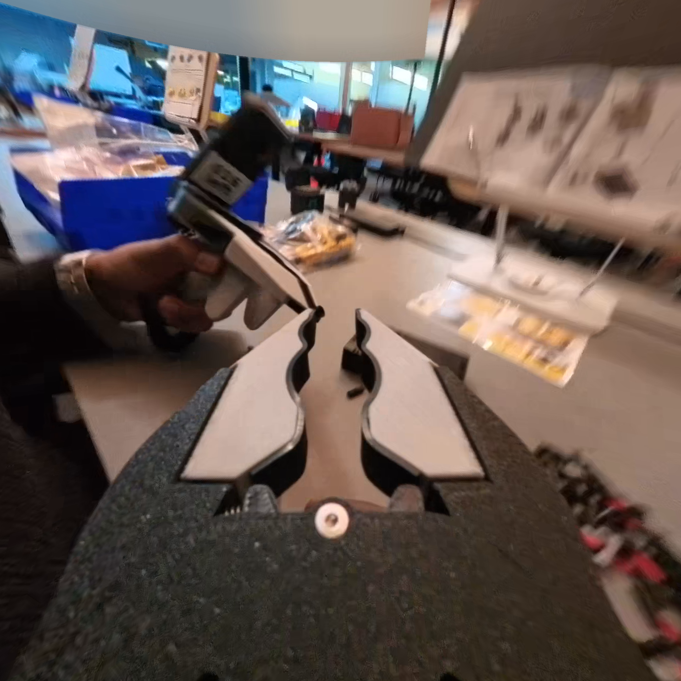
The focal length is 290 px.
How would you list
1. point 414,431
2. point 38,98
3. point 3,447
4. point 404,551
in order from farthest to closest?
point 38,98 > point 3,447 > point 414,431 > point 404,551

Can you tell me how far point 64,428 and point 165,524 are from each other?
0.215 meters

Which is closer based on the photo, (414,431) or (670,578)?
(414,431)

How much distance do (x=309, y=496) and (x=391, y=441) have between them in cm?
13.0

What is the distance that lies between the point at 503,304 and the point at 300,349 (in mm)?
401

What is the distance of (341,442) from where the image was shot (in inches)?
8.15

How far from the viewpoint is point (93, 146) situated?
0.442 meters

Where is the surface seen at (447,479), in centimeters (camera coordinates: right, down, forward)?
(2.4, 3.1, 6.4)

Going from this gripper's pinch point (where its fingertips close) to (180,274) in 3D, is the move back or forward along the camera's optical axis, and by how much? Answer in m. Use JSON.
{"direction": "forward", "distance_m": 0.072}

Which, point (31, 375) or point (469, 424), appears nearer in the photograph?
point (469, 424)

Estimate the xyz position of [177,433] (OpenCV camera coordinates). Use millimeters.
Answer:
(-42, 24, 73)

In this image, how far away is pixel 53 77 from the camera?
3.282 meters

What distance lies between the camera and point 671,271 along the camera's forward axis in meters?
2.355

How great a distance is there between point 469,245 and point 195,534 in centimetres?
69.5

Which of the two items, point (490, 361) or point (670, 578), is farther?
point (490, 361)

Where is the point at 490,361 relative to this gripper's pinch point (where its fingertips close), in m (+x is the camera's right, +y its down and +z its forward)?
(0.158, 0.036, 0.148)

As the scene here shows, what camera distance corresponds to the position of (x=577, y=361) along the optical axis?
0.318 meters

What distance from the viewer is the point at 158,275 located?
0.222m

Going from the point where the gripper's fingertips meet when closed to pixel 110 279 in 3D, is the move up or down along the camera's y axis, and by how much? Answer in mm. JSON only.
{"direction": "up", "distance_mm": 32}

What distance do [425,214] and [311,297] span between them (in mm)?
1970

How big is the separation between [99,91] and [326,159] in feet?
10.934

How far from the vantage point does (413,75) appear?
428.4 centimetres

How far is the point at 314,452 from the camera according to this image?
19.9cm

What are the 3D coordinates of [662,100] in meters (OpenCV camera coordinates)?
(0.328, -0.244, 0.291)

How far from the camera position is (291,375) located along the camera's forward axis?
9.3 centimetres

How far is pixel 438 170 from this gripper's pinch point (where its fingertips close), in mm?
402

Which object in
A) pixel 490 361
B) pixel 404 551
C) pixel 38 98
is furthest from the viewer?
pixel 38 98
